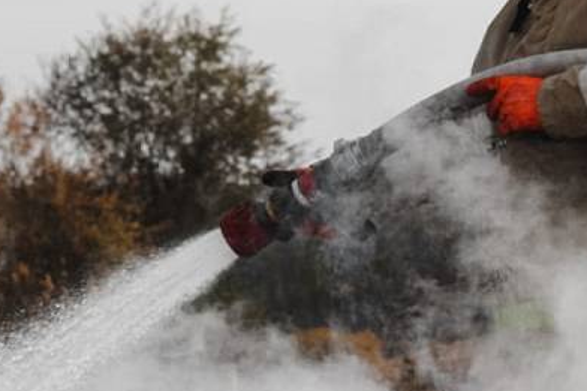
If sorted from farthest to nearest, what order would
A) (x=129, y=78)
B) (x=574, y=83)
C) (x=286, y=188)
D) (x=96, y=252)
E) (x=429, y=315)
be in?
(x=129, y=78), (x=96, y=252), (x=429, y=315), (x=286, y=188), (x=574, y=83)

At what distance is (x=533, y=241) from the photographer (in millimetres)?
3690

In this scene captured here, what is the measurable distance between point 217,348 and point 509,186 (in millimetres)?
3558

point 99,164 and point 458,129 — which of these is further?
point 99,164

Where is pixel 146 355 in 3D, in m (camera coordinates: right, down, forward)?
(-0.63, 0.69, 6.29)

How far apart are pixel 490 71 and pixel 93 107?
1917 cm

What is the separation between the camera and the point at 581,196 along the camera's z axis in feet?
11.6

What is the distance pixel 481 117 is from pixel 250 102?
1868cm

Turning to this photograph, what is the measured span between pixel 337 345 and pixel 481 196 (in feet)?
13.8

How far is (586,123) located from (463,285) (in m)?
0.90

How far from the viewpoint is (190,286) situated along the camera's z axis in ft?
13.9

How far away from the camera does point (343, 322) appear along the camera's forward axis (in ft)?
32.3

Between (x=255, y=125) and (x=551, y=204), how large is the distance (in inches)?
728

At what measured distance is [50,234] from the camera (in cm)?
1932

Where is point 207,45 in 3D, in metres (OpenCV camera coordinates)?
(-1.37, -2.38, 23.02)

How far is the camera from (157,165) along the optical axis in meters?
21.7

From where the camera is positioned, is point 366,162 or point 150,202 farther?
point 150,202

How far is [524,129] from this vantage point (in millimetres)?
3458

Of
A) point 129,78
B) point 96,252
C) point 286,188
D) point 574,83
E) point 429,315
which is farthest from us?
point 129,78

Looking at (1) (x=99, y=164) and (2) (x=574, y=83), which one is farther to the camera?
(1) (x=99, y=164)

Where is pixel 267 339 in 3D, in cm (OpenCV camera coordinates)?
(-14, 79, 807)

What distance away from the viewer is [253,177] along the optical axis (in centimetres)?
2206

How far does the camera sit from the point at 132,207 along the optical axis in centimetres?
2011
